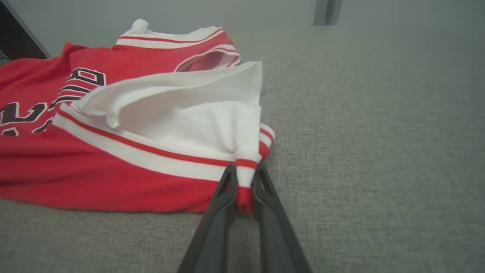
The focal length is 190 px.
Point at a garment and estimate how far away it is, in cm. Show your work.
Pixel: (135, 149)
Edge pixels: (136, 78), (138, 210)
Size in pixels = √((138 − 136)² + (210 − 78)²) = 132 px
Actual size ≈ 7.9 cm
Depth = focal length × actual size / size in pixels = 190 × 7.9 / 132 = 11.4 cm
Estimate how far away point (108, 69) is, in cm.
19.9
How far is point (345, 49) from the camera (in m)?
0.20
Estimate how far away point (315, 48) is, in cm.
21.2
